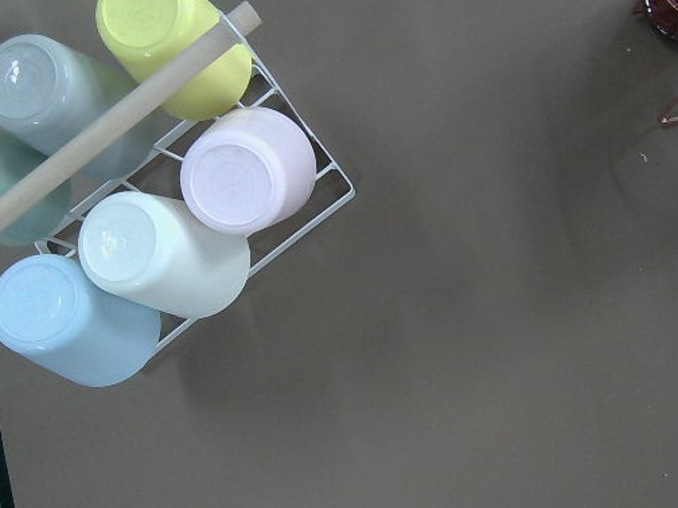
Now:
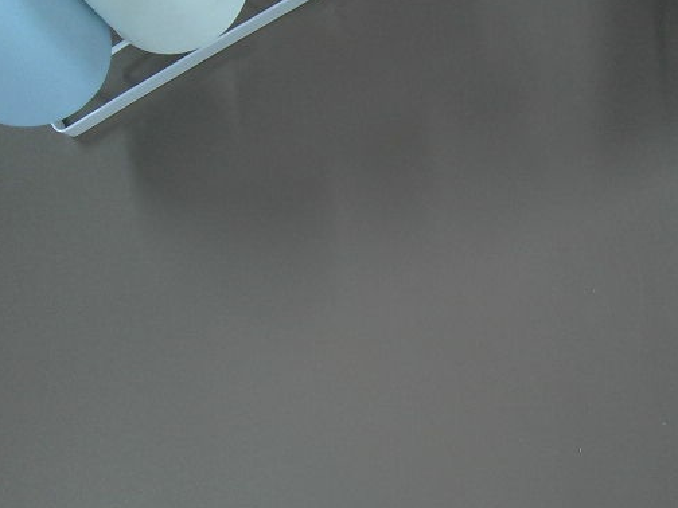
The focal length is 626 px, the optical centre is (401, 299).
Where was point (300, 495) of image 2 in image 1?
out of view
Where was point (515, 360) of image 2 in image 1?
[501, 491]
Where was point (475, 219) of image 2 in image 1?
[449, 382]
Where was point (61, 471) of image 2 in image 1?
out of view
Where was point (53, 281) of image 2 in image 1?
[133, 480]
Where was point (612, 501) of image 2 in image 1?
out of view
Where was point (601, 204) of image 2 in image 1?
[547, 355]
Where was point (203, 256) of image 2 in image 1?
[244, 443]
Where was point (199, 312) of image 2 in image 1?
[246, 488]
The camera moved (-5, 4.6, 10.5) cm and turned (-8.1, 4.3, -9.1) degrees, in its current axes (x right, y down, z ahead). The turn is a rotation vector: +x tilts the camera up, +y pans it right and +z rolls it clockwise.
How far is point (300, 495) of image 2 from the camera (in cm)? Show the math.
In image 1: out of view, so can't triangulate
Depth by eye: about 39.1 cm
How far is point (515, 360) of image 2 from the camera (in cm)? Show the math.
In image 1: (501, 491)
Lens distortion: small
With the camera's turn undone = (501, 491) rotated by (8.1, -4.3, 9.1) degrees = (428, 406)
Parallax in x = 428 - 515 = -87 px
Pixels from centre = 428 - 401 = 27 px
Depth = (focal length * move right - pixels from centre * move ahead) / parallax = (626 * (-5) - 27 * 10.5) / (-87) = (-3130 - 283.5) / (-87) = -3413.5 / (-87) = 39.2 cm
